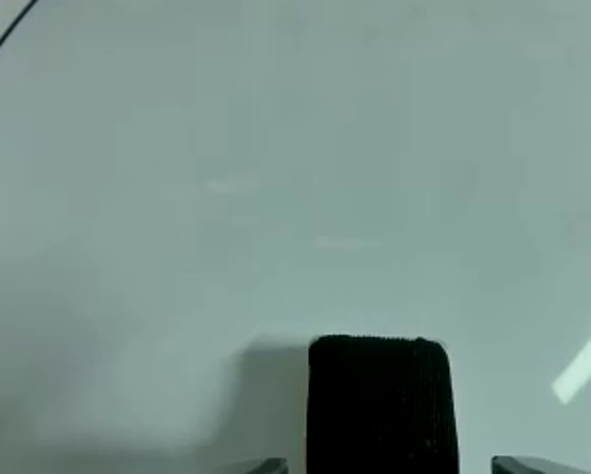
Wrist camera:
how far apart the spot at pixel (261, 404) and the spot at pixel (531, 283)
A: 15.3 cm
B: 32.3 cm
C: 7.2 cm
A

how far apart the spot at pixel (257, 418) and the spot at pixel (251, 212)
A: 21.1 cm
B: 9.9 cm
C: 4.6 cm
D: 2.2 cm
B

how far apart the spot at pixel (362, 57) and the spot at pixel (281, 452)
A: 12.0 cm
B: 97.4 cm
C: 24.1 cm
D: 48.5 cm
C

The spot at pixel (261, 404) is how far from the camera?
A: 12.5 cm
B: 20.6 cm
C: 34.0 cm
A

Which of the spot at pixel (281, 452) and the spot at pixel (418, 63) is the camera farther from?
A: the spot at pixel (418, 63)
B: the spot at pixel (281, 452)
A

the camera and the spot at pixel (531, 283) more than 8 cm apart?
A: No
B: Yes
B

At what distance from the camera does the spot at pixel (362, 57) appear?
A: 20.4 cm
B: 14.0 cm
A

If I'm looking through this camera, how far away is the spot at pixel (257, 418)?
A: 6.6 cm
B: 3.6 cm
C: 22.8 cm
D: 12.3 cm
D

